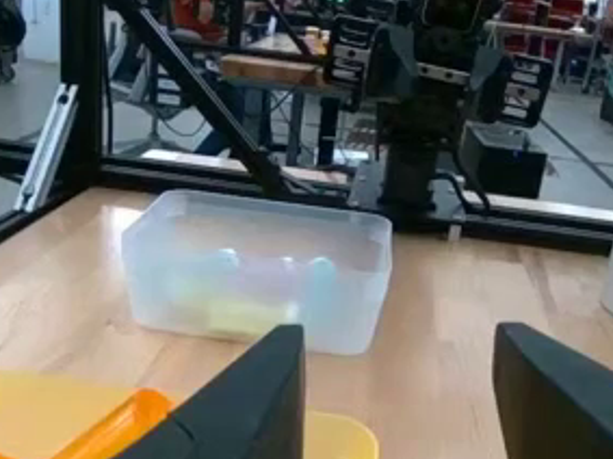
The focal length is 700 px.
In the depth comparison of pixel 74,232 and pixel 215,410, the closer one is pixel 215,410.
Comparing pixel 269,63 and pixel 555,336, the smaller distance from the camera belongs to pixel 555,336.
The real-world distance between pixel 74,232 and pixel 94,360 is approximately 0.236 meters.
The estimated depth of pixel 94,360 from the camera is 0.453 meters.
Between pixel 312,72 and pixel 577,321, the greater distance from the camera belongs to pixel 312,72.
